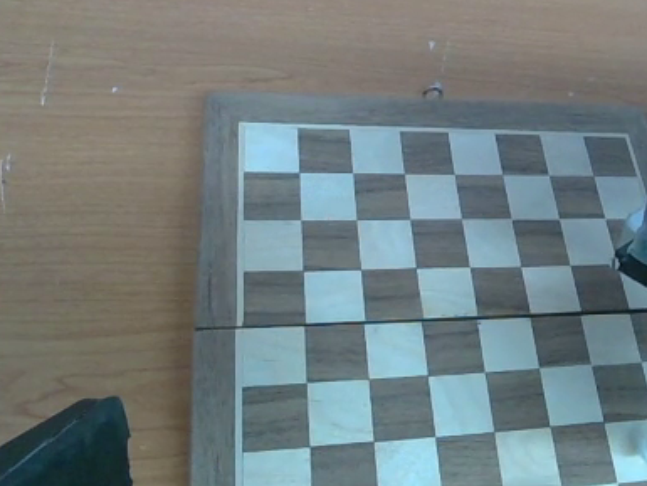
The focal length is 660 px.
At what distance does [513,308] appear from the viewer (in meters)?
0.353

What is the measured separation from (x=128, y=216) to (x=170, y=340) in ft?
0.250

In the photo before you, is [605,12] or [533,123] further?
[605,12]

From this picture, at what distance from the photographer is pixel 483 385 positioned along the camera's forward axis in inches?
13.20

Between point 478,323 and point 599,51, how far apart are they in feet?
0.844

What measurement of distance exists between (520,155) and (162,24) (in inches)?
9.73

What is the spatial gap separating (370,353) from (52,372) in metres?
0.156

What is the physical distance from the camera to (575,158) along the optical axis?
399 mm

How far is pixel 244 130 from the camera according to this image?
383mm

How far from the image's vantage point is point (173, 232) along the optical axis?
37.9cm

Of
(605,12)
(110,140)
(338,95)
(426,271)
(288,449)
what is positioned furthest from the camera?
(605,12)

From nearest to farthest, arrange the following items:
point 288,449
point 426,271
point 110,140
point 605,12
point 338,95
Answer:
point 288,449 < point 426,271 < point 110,140 < point 338,95 < point 605,12

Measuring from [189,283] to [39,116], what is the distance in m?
0.137

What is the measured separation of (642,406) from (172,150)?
0.302 metres

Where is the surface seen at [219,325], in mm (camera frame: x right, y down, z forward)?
(-50, 40, 335)

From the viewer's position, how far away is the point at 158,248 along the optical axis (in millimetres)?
375

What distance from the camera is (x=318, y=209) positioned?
0.367 meters

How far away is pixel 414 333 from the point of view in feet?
1.124

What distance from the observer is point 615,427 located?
0.333 m

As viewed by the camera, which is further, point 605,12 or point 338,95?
point 605,12

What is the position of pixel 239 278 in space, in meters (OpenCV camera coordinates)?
(-0.042, 0.018, 0.346)

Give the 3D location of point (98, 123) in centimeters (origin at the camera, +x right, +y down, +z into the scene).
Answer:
(-13.2, -7.1, 40.2)

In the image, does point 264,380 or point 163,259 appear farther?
point 163,259
